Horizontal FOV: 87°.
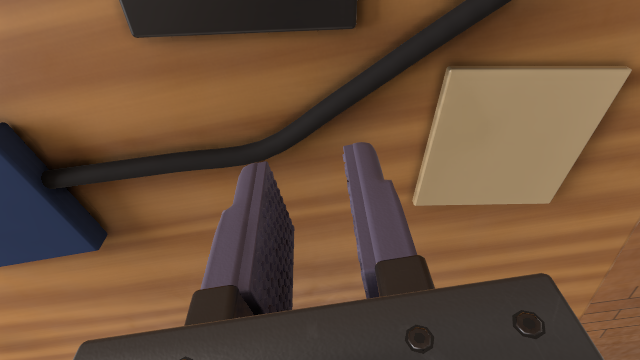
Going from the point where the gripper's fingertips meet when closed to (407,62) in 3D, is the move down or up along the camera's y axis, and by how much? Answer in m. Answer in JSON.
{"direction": "up", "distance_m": 0.080}

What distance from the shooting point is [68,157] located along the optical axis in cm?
27.4

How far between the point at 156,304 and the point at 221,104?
0.298 meters

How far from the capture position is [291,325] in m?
0.064

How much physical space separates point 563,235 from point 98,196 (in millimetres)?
463

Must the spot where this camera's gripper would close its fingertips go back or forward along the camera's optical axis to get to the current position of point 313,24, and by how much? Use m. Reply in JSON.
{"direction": "forward", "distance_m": 0.078}

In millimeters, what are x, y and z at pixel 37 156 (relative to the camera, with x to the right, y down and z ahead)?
(-227, -19, 273)

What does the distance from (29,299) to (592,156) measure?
0.610 meters

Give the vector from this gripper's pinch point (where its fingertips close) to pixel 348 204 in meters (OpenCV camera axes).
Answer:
(0.028, 0.019, 0.189)

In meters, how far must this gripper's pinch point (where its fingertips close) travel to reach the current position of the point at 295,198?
0.183

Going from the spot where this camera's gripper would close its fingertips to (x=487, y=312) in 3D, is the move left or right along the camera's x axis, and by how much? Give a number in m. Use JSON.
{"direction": "right", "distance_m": 0.030}

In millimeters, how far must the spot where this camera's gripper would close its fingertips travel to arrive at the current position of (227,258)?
51

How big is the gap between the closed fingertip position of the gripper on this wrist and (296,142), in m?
0.131

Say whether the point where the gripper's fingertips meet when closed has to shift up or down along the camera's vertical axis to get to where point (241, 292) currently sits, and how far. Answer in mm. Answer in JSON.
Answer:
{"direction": "down", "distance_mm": 23}

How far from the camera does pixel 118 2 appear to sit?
0.204m

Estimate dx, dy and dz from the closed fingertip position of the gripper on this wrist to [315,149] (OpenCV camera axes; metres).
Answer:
(-0.002, -0.029, 0.147)

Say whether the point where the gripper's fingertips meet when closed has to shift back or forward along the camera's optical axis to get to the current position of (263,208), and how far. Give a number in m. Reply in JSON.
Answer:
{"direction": "back", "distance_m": 0.027}

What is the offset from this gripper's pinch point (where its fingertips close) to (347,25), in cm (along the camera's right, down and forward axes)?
(1.8, -10.0, 7.9)

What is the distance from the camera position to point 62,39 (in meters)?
0.217

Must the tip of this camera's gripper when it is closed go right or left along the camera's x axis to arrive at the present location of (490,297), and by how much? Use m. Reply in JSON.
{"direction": "right", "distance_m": 0.032}
